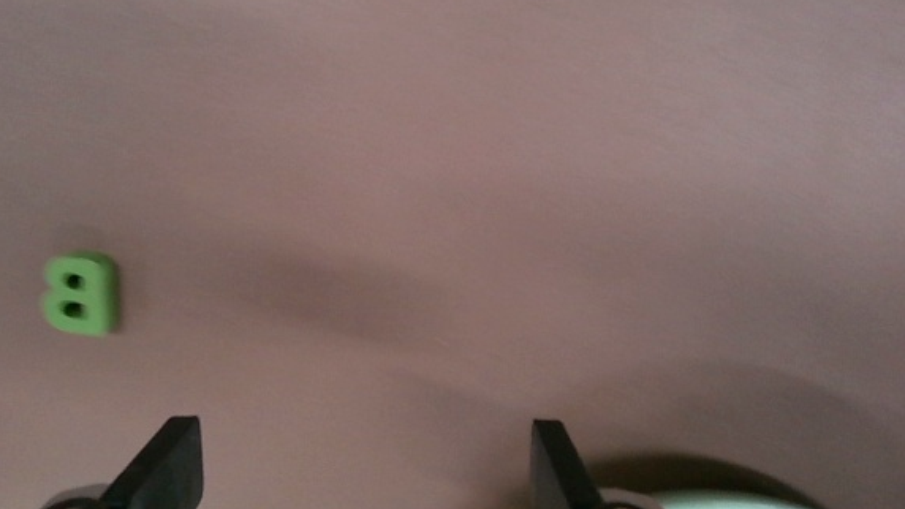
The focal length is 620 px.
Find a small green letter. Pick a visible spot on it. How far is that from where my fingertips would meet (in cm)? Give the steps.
Where the fingertips would meet: at (365, 458), depth: about 16.4 cm
Small green letter: at (79, 302), depth: about 23.2 cm
Forward = object depth - fingertip depth = 23.2 - 16.4 = 6.8 cm
Right of the fingertips: about -11.3 cm
Down from the fingertips: about -3.3 cm
Total distance = sqrt(forward^2 + right^2 + down^2) = sqrt(6.8^2 + (-11.3)^2 + (-3.3)^2) = 13.6 cm
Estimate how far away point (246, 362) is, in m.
0.24
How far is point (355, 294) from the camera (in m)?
0.23
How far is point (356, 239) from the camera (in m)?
0.23
